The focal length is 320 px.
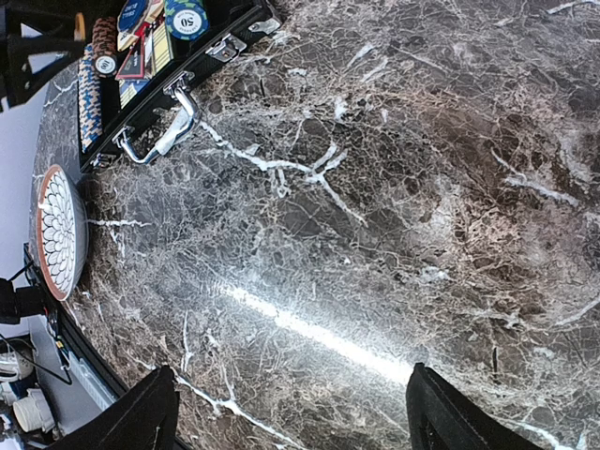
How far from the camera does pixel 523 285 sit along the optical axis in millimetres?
148

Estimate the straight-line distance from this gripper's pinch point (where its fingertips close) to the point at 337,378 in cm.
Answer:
13.3

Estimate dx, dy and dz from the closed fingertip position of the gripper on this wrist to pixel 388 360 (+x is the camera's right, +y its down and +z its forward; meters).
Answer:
(0.063, 0.036, 0.097)

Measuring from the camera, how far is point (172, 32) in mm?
250

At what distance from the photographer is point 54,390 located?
0.585 metres

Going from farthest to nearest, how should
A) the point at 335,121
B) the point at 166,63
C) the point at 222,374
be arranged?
the point at 222,374 > the point at 166,63 > the point at 335,121

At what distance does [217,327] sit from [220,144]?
0.511 feet

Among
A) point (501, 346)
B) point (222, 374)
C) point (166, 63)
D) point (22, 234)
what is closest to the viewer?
point (501, 346)

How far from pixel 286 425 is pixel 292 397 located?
1.26 inches

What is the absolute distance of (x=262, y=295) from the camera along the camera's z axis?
0.240 m

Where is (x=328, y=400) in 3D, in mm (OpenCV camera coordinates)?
(28, 130, 213)

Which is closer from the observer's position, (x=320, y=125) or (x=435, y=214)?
(x=435, y=214)

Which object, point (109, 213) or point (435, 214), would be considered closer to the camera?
point (435, 214)

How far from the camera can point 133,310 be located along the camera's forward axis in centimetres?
33.7

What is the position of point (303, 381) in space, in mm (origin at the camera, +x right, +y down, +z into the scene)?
(9, 117, 224)

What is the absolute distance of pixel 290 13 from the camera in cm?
21.8

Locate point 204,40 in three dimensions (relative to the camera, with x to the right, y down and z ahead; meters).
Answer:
(-0.068, -0.145, 0.218)

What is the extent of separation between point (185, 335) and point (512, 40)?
0.355 m

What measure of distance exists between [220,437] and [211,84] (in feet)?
1.122

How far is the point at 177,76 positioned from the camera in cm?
24.0

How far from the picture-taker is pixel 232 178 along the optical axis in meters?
0.250

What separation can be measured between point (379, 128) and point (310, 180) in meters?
0.057

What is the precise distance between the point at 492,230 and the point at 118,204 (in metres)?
0.371

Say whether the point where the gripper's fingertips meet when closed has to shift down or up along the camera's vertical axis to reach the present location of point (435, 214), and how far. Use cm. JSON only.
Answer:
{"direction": "up", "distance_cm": 5.9}

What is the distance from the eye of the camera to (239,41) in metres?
0.221

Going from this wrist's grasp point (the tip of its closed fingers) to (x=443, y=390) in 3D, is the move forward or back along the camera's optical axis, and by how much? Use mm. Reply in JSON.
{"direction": "back", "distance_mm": 20}
